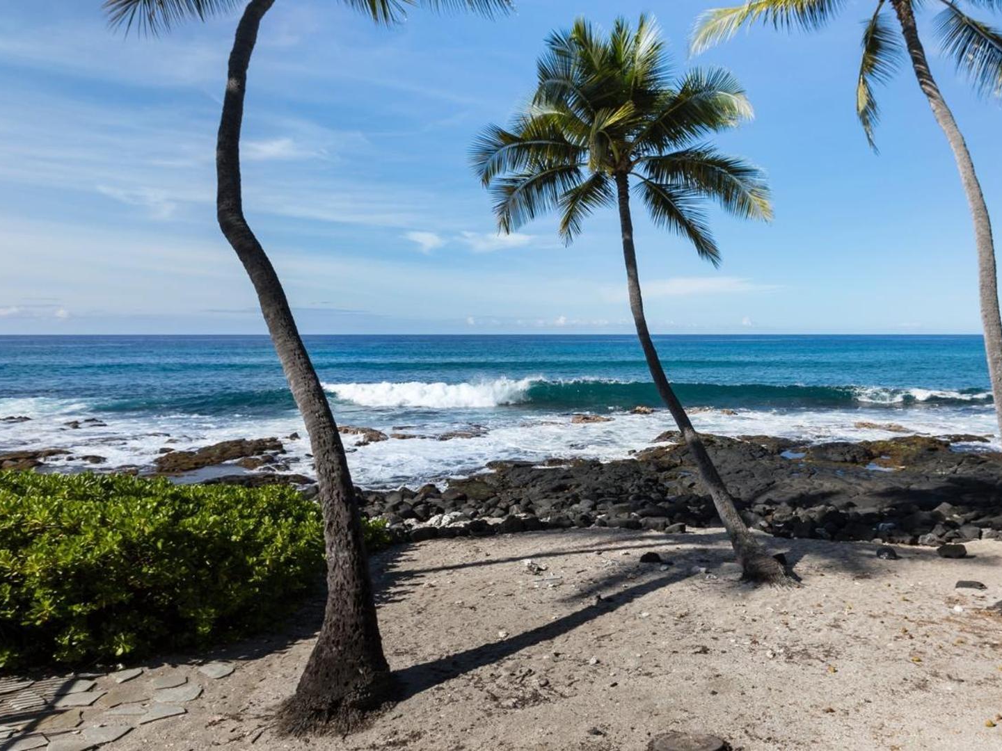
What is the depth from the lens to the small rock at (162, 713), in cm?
509.0
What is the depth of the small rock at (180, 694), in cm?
535.5
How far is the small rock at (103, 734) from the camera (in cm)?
477.3
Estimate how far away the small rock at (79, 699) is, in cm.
519.5
